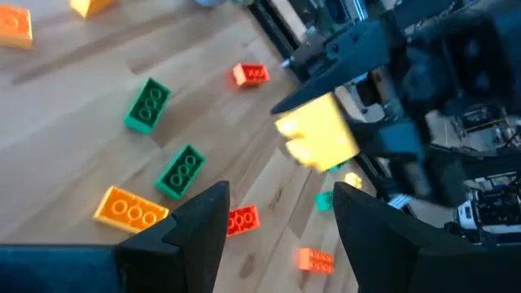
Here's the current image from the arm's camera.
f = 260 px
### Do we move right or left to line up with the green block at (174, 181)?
left

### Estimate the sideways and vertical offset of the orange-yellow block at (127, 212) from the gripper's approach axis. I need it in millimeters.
150 millimeters left, then 98 millimeters down

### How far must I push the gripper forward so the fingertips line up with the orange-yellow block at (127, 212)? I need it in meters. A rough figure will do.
0.14 meters

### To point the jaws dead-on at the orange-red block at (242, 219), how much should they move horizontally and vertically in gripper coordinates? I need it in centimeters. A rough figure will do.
4 centimeters left, then 16 centimeters down

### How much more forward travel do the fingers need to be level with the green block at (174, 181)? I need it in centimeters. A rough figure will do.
19 centimeters

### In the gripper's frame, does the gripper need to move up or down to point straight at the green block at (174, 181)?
down

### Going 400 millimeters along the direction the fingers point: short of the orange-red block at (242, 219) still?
nope

